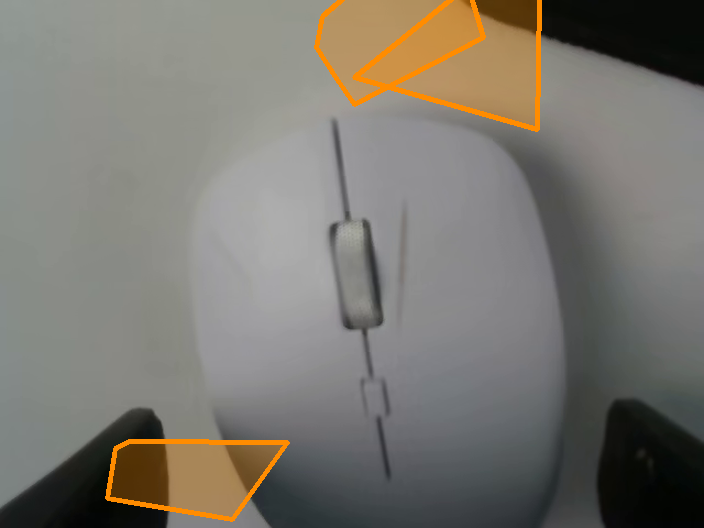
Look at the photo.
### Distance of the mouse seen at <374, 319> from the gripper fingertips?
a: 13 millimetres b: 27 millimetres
b

